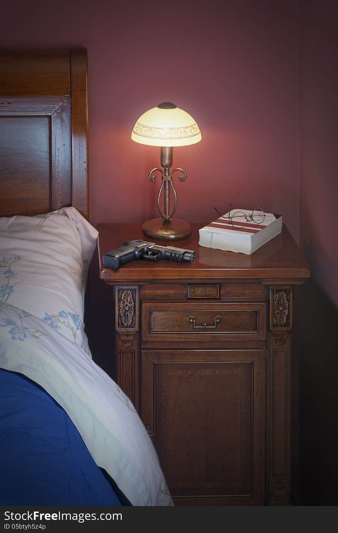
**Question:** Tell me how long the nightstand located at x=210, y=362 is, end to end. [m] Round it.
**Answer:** 0.6

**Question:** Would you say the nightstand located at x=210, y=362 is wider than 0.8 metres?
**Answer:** nope

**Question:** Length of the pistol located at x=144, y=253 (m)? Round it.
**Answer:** 0.2

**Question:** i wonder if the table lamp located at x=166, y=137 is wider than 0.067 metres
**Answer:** yep

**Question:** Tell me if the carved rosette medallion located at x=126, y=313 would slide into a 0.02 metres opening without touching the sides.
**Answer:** nope

